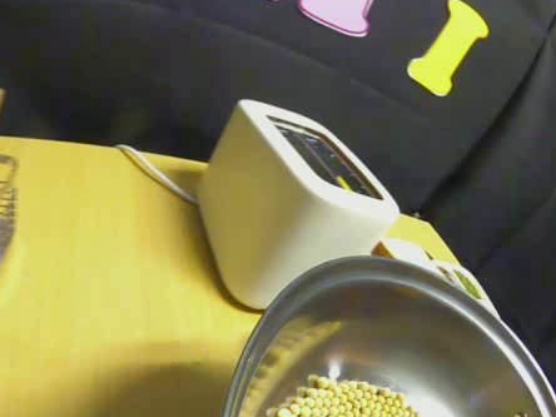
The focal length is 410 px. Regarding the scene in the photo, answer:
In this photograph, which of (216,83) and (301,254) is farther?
(216,83)

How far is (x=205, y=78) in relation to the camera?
2.084 ft

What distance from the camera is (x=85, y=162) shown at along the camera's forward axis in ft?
1.673

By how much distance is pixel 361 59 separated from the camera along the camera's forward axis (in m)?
0.720

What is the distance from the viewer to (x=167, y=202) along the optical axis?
1.660 ft

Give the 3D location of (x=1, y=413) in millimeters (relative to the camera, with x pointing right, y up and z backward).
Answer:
(-178, -150, -183)

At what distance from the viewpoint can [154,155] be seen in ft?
1.965

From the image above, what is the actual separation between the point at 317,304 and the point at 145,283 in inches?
8.91

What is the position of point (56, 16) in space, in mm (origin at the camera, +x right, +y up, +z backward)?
(-271, 338, -458)

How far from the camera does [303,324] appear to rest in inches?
7.53

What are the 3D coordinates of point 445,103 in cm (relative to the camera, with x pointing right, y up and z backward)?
(41.3, 30.1, -87.8)

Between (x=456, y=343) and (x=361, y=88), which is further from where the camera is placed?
(x=361, y=88)

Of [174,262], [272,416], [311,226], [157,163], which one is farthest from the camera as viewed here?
[157,163]

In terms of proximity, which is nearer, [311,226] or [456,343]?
[456,343]

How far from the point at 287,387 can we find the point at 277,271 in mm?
182

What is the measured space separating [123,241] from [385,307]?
0.288m

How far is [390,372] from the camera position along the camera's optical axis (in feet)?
0.772

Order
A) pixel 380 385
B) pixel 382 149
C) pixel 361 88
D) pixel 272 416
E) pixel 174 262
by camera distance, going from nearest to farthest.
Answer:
pixel 272 416
pixel 380 385
pixel 174 262
pixel 361 88
pixel 382 149

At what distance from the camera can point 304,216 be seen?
13.19 inches

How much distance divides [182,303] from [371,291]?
0.690ft

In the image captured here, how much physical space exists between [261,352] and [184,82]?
1.916ft

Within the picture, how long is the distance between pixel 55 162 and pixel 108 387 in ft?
1.215

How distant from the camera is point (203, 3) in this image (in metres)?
0.543
